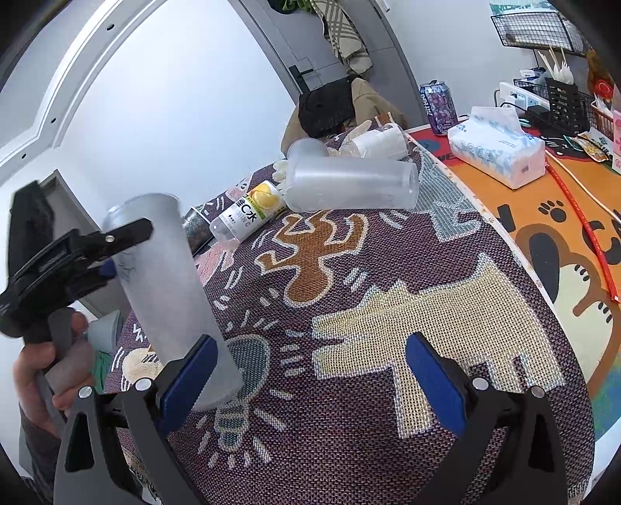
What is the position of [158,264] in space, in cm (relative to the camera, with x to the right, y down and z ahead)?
(-11.6, -0.1, 15.6)

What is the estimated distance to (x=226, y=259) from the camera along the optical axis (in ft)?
1.297

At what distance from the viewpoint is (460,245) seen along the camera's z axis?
7.63 inches

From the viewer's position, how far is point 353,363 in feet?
0.562

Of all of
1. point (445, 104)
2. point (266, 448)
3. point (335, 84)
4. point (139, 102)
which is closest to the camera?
point (266, 448)

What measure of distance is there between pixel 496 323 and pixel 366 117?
0.831 meters

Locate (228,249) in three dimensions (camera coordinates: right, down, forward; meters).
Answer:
(-0.148, -0.030, 0.417)

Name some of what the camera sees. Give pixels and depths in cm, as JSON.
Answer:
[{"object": "lemon drink bottle", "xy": [248, 214], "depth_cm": 37.8}, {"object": "drink can", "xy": [439, 103], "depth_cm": 32.7}, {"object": "tissue pack", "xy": [497, 152], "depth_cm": 20.0}, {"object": "patterned mat", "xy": [388, 311], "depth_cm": 18.9}]

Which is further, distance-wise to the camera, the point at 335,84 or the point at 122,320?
the point at 122,320

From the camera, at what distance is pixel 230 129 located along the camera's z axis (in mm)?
1538

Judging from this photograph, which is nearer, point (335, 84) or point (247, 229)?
point (247, 229)

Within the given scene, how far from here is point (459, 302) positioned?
16.1 cm

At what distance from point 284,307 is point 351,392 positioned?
0.394ft

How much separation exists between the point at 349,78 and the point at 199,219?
0.810 m

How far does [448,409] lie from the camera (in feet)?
0.213

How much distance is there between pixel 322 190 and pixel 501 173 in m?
0.249

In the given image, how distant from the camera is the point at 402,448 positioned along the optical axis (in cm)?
11.1

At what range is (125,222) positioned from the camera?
0.150 m
